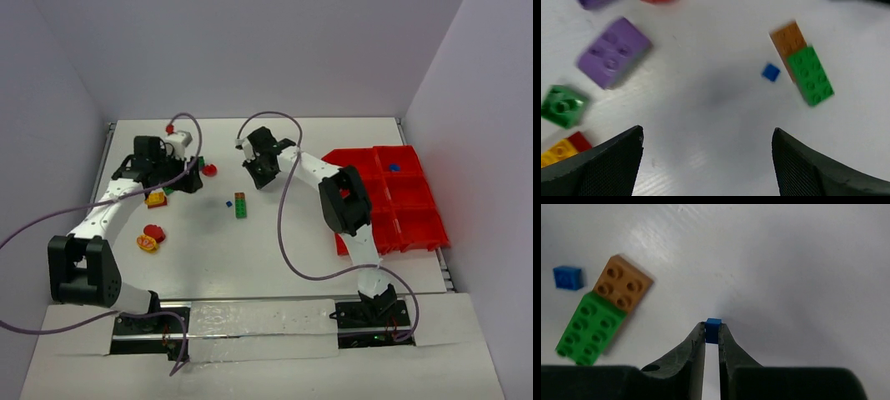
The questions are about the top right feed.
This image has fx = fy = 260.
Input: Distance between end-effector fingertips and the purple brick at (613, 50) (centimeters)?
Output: 12.3cm.
